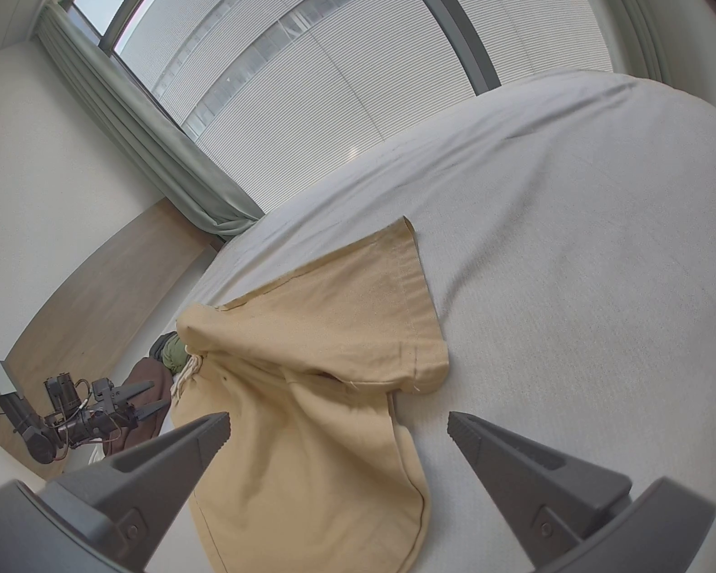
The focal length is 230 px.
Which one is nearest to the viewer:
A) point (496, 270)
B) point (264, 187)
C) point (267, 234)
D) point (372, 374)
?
point (372, 374)

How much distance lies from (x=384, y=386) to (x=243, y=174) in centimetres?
138.5

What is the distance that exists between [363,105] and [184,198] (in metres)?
1.024

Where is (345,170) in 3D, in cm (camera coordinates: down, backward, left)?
(-45.3, -86.6, 4.5)

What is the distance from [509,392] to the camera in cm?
11.5

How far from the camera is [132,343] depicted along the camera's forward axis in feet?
2.404

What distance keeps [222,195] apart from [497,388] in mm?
1387

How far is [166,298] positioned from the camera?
943 mm

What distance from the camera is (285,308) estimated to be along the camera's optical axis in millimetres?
313

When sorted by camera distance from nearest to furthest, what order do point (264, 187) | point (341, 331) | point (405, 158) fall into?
point (341, 331) < point (405, 158) < point (264, 187)

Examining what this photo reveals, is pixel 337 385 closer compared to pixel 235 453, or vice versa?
pixel 337 385

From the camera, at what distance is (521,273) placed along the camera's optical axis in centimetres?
16.3

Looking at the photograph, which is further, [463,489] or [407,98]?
[407,98]

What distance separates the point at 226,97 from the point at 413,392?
1.430m

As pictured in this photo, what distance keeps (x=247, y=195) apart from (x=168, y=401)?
3.751ft

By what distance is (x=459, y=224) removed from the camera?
0.807 ft

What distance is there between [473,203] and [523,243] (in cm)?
9.9

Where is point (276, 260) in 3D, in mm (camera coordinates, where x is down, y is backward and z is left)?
(-58, -503, 180)

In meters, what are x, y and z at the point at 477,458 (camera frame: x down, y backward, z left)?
(0.061, -0.068, -0.044)

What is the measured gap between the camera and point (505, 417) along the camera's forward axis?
0.107 m

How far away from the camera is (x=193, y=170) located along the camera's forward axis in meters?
0.982

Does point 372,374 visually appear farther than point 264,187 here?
No

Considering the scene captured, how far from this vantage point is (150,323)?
835mm
